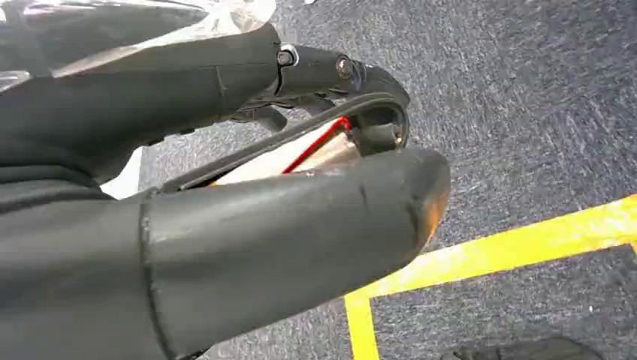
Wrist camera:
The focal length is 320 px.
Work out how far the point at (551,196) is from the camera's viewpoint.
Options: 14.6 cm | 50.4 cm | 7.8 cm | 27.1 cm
50.4 cm
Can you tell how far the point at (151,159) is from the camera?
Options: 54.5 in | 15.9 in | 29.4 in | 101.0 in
54.5 in
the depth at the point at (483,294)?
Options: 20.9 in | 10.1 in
20.9 in
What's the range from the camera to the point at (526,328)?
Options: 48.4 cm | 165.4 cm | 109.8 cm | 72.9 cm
48.4 cm
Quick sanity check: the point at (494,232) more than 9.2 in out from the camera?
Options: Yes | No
Yes
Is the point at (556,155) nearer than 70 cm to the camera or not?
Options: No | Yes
Yes
